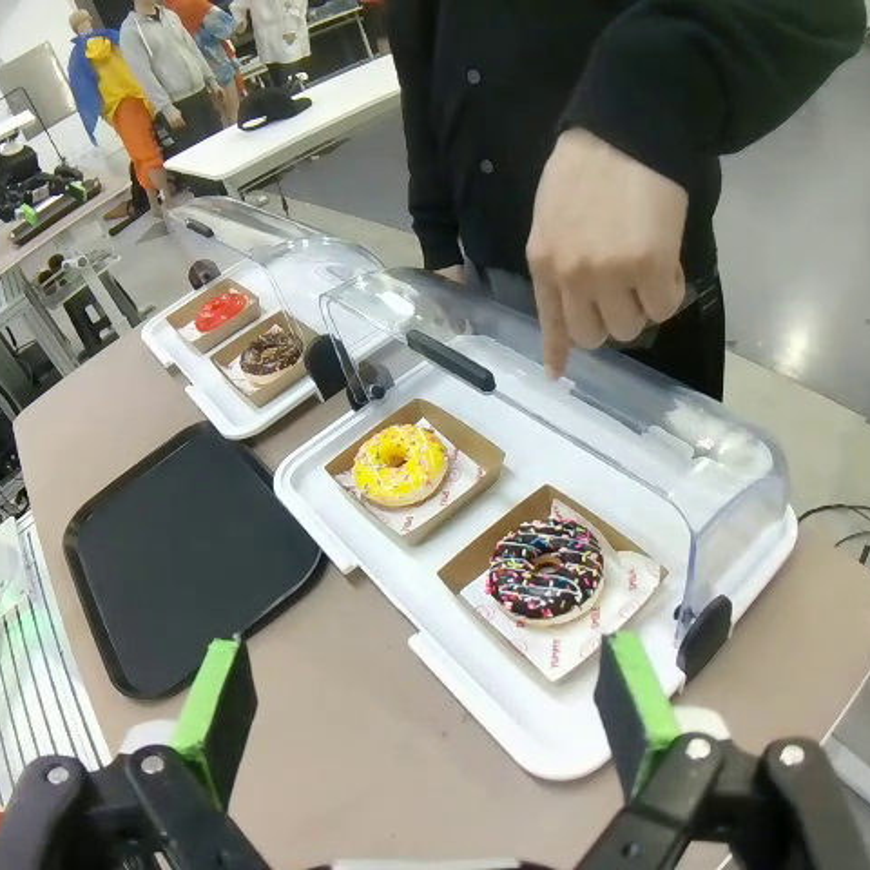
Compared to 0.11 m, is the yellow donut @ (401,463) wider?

no

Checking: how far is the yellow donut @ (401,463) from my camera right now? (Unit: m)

~0.616 m

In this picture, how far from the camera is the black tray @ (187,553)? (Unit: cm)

~66.8 cm

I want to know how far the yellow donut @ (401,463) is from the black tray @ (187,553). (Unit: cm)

~24.8 cm

